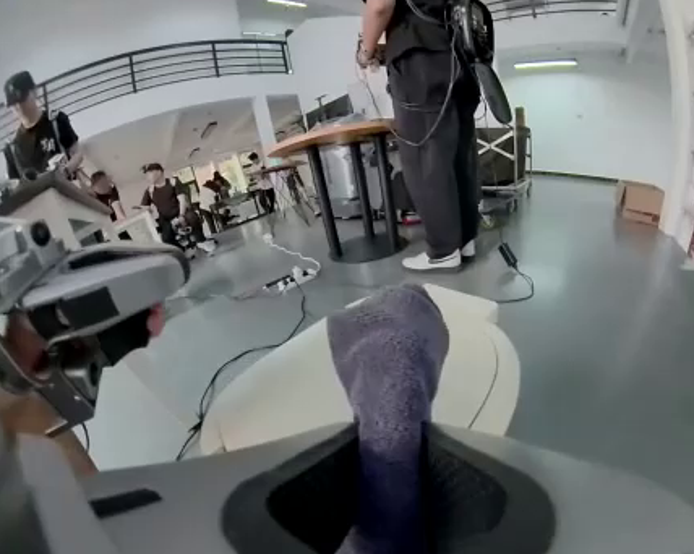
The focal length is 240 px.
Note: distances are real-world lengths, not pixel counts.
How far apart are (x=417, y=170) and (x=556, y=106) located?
191.92 inches

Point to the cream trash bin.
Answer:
(475, 357)

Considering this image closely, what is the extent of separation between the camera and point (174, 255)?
0.458 feet

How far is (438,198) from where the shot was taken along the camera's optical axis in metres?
0.995

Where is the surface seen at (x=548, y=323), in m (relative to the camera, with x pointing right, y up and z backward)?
(0.713, -0.154, -0.683)

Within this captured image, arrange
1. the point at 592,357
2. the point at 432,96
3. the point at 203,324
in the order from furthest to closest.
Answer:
the point at 203,324, the point at 432,96, the point at 592,357

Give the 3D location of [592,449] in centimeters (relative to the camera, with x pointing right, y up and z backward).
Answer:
(53.5, -38.1, -29.8)

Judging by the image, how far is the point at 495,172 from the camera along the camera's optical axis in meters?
1.989

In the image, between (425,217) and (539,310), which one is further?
(425,217)

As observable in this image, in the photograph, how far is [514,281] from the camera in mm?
957

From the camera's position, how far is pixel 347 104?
3.372 meters

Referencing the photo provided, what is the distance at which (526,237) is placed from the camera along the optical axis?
1346 mm

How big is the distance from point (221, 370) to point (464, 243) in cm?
123.2

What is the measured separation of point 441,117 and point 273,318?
1.130 meters

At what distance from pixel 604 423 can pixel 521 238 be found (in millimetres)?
1286

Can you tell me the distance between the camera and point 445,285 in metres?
1.064

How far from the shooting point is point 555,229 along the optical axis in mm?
1375

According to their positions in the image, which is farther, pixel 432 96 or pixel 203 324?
pixel 203 324
